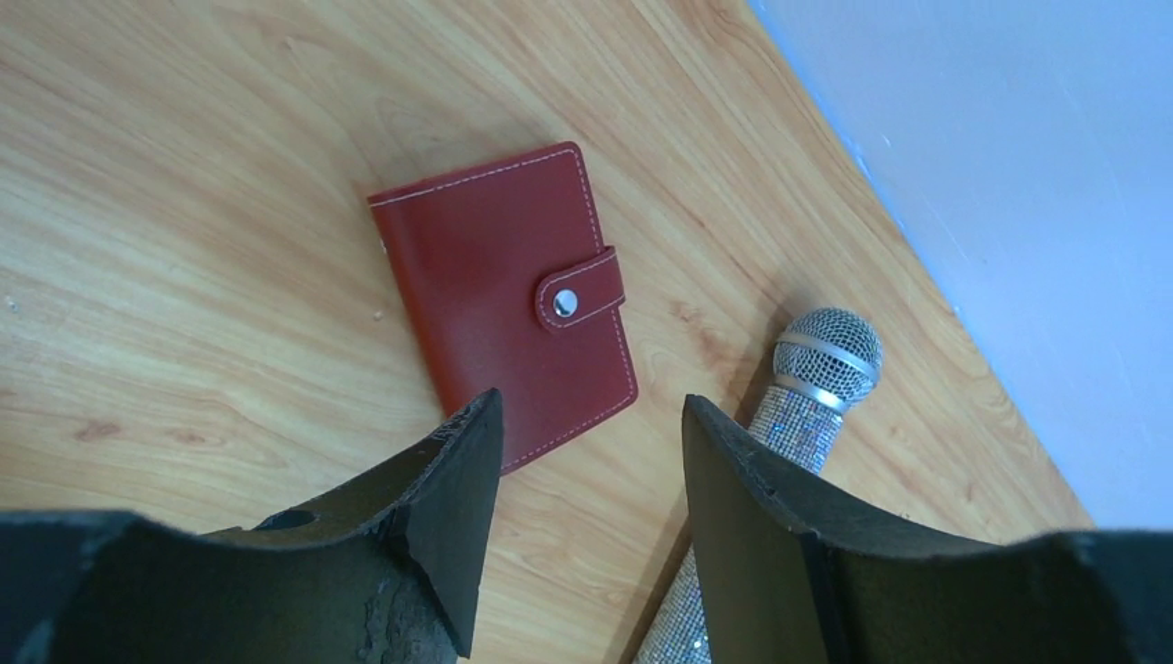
(1) Would the card holder make it through a 100 millimeters-wide passage? Return JSON.
Solution: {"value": true}
(2) Tell me the distance from the viewpoint to the card holder. I need it in mm. Return JSON.
Solution: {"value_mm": 204}
